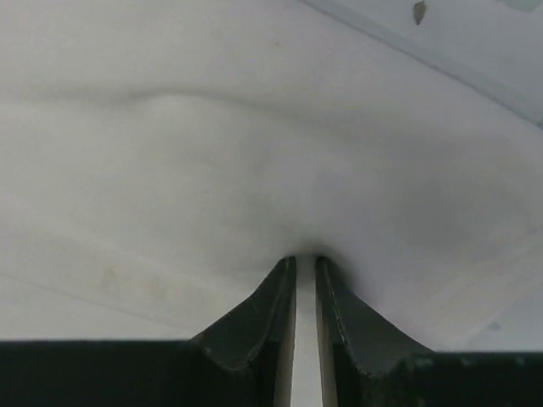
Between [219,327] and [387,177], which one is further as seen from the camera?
[387,177]

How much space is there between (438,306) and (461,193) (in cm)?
4.9

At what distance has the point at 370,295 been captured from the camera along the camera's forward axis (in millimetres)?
156

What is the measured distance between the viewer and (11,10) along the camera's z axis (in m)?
0.12

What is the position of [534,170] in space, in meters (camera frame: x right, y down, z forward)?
(0.076, -0.009, 0.121)

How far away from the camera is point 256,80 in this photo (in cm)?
11.7

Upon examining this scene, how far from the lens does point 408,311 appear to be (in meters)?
0.16

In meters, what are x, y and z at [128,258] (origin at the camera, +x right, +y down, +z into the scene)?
(-0.050, 0.019, 0.158)

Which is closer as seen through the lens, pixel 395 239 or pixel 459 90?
pixel 459 90

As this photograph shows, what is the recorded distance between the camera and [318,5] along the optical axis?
0.346ft

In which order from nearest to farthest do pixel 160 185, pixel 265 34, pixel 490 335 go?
pixel 265 34 → pixel 160 185 → pixel 490 335

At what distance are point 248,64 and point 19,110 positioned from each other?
2.66 inches

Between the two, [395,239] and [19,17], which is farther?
[395,239]

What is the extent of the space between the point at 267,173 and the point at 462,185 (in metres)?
0.06

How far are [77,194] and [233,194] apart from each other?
50mm

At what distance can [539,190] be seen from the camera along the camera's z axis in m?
0.12

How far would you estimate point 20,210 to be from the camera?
15.1 cm

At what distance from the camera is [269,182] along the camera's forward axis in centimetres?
13.4

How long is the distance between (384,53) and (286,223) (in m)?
0.06

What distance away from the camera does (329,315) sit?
0.320 ft

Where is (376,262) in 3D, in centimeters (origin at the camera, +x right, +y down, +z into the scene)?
(3.6, 2.0, 14.7)

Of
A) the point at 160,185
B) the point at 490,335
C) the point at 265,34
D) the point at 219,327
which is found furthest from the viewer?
the point at 490,335

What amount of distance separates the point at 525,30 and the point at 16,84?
0.437 ft
